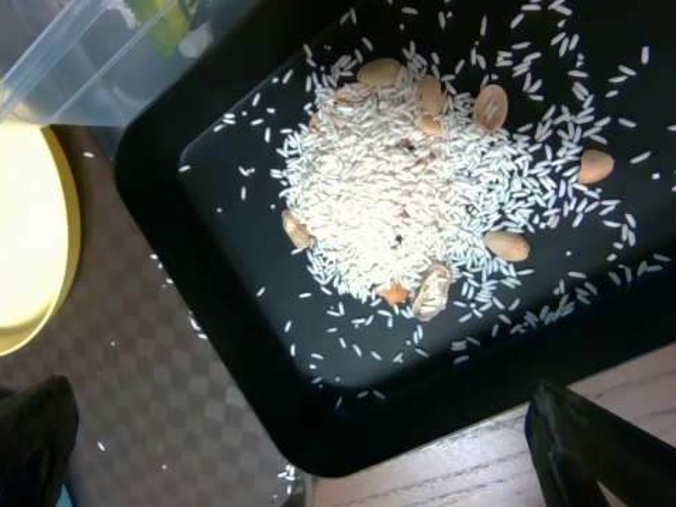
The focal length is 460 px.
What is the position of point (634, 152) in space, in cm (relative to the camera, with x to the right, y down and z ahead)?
(11.4, -3.9, 18.7)

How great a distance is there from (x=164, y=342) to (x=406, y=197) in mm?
162

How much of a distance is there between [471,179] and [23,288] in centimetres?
27.9

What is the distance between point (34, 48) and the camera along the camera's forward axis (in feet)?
0.444

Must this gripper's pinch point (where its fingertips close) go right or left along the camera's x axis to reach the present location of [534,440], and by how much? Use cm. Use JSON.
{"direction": "right", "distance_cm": 4.8}

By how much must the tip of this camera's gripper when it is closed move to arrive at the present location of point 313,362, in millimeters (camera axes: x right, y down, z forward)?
(-4, 23, 147)

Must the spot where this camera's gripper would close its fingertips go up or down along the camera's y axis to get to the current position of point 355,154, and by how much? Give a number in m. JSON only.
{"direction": "up", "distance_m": 0.080}

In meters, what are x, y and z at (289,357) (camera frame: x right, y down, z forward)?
(-0.026, 0.055, 0.243)

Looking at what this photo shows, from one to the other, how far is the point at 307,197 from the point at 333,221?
0.056ft

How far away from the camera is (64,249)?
0.872 feet

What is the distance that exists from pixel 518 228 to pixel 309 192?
9.5 cm

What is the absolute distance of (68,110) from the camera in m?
0.175

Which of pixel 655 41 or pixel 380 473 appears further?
pixel 380 473

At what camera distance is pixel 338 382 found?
0.786 ft

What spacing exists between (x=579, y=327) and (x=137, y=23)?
0.684 feet

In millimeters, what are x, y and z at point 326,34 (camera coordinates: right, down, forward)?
(-6, -101, 209)

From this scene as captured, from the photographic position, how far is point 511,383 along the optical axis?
7.75 inches

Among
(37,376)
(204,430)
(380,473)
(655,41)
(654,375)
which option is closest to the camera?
(655,41)

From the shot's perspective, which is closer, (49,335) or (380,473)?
(380,473)

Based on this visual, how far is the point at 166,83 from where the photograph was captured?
20.8cm

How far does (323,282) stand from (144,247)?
107 millimetres

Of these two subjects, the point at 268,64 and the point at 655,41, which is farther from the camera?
the point at 268,64

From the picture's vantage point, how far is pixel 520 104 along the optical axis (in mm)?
193

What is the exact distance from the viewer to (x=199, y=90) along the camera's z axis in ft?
0.661

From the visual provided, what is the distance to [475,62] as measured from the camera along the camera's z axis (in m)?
0.195

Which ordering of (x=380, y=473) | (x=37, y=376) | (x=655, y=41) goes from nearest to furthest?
1. (x=655, y=41)
2. (x=380, y=473)
3. (x=37, y=376)

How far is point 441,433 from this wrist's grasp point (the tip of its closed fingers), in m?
0.121
